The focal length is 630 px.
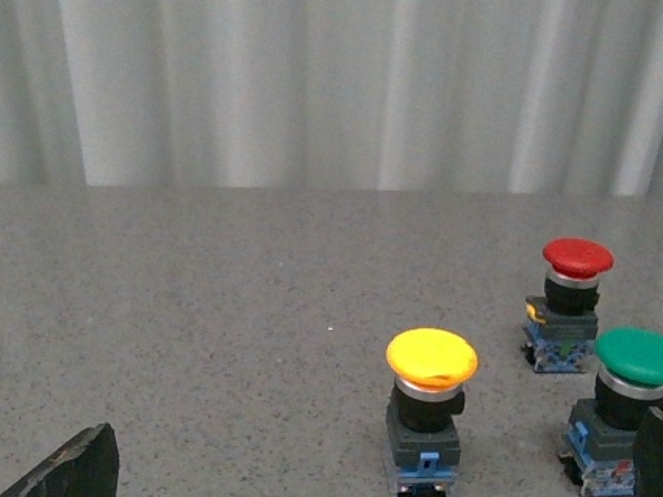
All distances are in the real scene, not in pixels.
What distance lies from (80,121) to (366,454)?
1.663 feet

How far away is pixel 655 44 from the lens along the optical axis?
0.64 meters

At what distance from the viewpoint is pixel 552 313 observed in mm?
378

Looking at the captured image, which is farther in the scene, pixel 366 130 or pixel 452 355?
pixel 366 130

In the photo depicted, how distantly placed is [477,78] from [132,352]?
45.5 cm

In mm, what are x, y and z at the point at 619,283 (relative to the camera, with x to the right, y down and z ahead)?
(231, 29, 507)

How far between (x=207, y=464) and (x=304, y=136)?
17.66 inches

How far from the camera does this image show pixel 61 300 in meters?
0.46

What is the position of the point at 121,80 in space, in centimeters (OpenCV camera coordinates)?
(-21.9, -17.3, 65.6)

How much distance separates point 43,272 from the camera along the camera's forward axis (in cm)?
49.9

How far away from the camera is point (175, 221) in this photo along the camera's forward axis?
60.9 cm

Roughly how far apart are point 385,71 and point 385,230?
0.17m

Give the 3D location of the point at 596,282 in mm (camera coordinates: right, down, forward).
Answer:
(153, 20, 365)

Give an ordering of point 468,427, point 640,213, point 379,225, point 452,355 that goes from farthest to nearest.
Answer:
point 640,213
point 379,225
point 468,427
point 452,355

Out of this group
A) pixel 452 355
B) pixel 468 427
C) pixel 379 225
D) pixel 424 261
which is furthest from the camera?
pixel 379 225

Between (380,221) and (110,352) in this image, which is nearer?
(110,352)

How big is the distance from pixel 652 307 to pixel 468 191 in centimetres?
27.3

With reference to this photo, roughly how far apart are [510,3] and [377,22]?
13.1 cm

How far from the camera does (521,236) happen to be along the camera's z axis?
0.59 meters

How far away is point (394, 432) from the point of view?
10.99 inches

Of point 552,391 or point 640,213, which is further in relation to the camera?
point 640,213

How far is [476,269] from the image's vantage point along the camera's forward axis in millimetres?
524

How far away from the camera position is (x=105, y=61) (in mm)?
645
